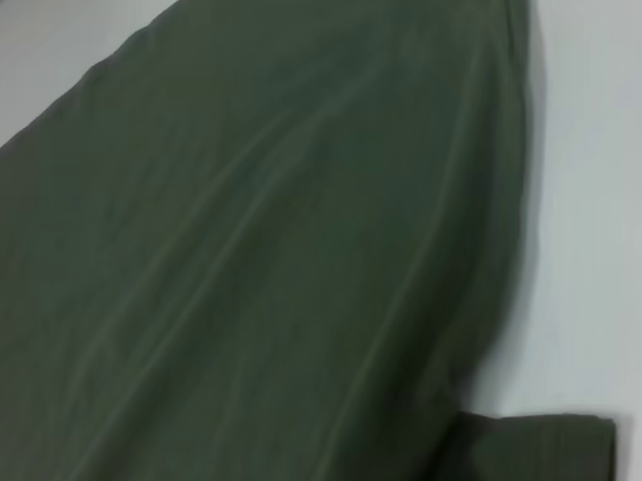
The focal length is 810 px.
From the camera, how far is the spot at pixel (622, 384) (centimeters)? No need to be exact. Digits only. 23
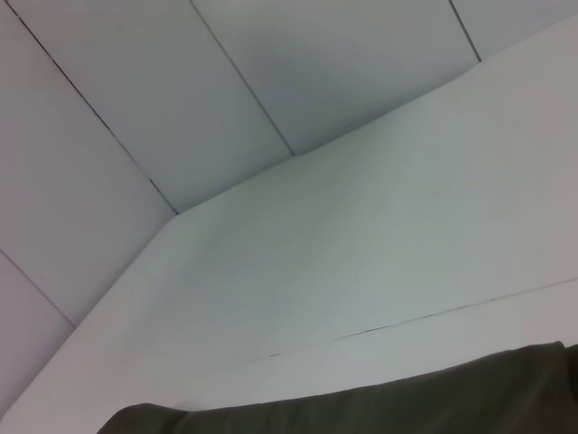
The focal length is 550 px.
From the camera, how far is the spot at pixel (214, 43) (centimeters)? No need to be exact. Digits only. 103
